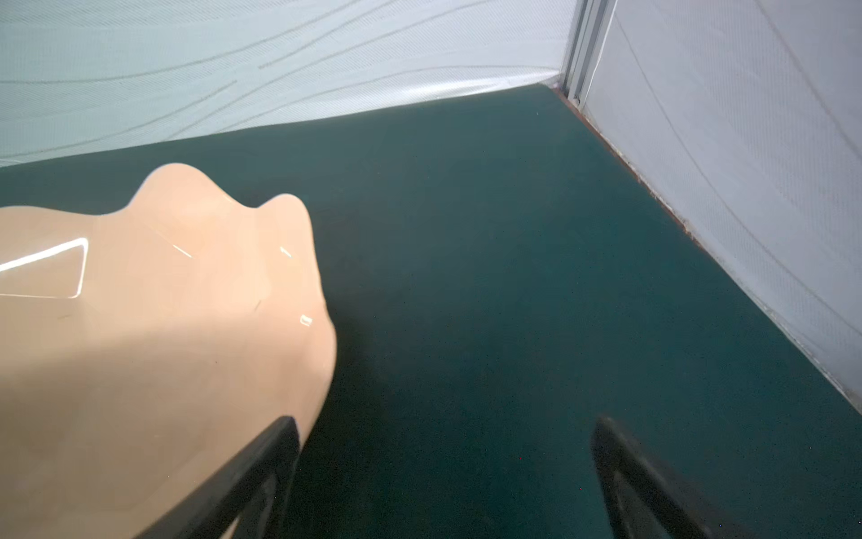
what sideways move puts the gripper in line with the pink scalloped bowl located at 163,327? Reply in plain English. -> The TCP must translate sideways to align with the pink scalloped bowl located at 163,327, by 17.6 cm left.
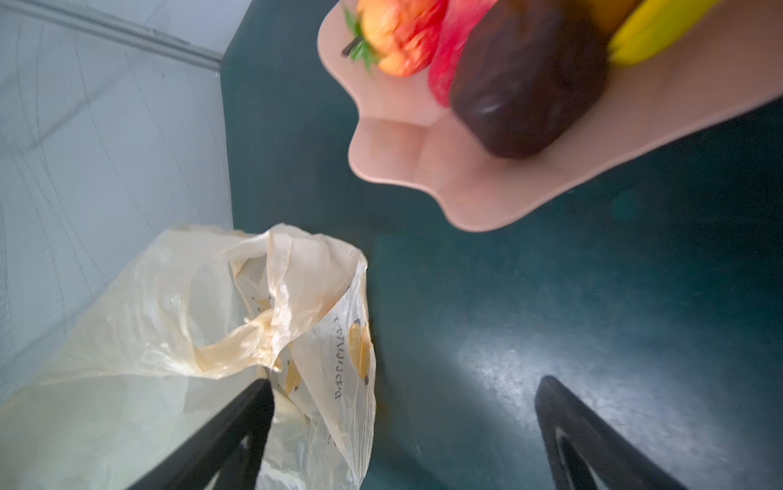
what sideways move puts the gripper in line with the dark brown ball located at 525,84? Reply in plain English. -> The TCP must translate sideways to align with the dark brown ball located at 525,84, by 4.9 cm right.
